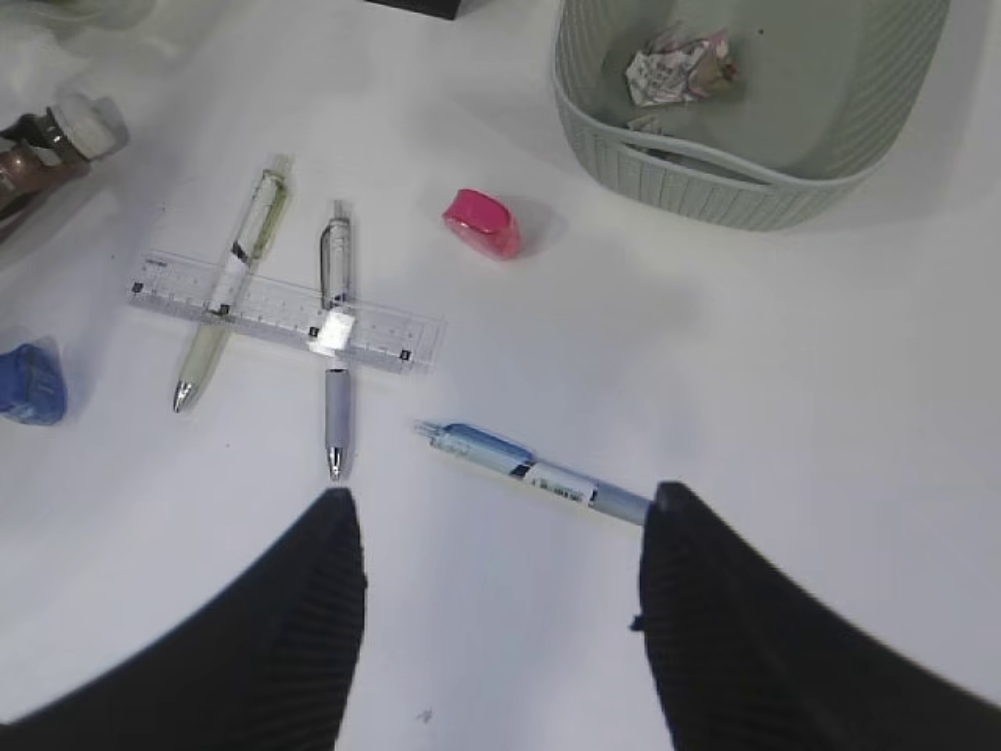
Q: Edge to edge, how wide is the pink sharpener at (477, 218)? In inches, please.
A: Roughly 1.6 inches
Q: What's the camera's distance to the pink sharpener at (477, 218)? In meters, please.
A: Roughly 0.376 meters
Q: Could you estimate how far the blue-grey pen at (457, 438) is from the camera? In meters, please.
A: Roughly 0.379 meters
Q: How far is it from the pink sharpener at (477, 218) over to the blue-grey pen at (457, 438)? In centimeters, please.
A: Roughly 10.9 centimeters
